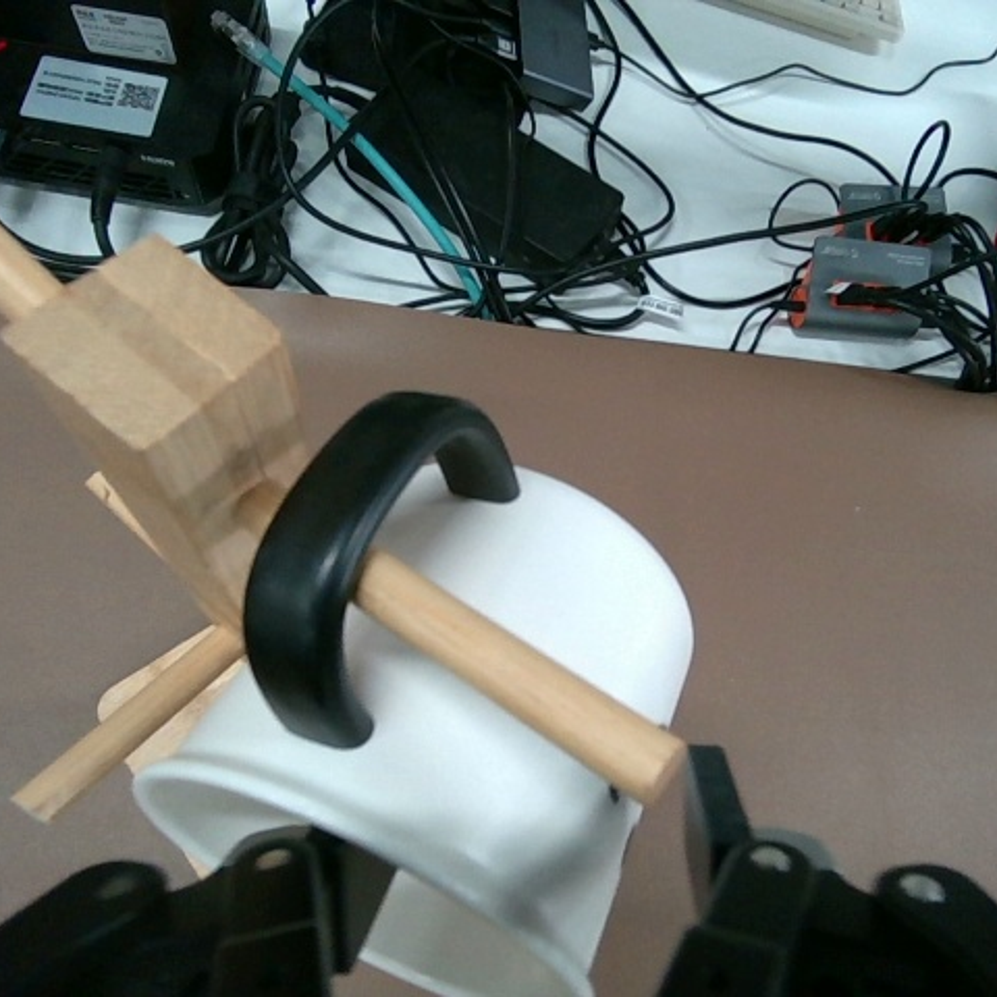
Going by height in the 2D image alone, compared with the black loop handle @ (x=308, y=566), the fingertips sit lower.
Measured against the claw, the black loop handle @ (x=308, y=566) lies left.
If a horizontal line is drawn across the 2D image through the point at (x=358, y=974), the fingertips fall above it.
